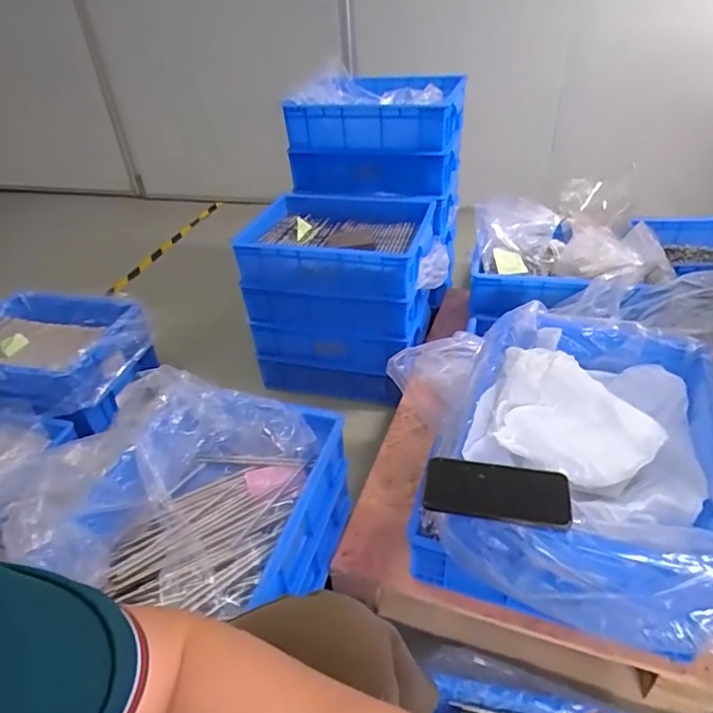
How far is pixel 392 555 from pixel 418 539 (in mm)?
104

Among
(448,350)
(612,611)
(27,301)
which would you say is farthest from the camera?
(27,301)

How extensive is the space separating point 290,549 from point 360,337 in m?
0.565

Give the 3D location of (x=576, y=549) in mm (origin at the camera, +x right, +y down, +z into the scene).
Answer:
(238, 209, 561)

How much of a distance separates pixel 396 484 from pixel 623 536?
46.6cm

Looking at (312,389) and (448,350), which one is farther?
(312,389)

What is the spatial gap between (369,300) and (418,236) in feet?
0.542

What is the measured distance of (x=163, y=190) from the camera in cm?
262.4

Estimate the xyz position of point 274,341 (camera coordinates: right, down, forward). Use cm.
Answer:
(-20.1, -3.7, 127.4)

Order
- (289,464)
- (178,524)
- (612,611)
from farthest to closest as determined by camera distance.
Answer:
(289,464) > (178,524) > (612,611)

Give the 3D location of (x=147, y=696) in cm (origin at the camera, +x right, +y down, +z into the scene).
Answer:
(-11.7, 19.1, 29.3)

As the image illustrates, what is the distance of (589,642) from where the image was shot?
719 millimetres

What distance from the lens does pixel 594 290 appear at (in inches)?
40.12

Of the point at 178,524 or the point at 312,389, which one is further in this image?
the point at 312,389

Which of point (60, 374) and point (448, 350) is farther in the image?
point (60, 374)

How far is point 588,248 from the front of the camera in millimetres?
1099

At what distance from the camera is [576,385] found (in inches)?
27.06

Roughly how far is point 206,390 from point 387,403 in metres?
0.552

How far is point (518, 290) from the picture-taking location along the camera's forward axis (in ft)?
3.730

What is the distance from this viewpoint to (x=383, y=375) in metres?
1.249

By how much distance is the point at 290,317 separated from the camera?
1.211m

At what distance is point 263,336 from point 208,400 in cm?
43.4

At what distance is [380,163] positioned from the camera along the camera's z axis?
48.44 inches
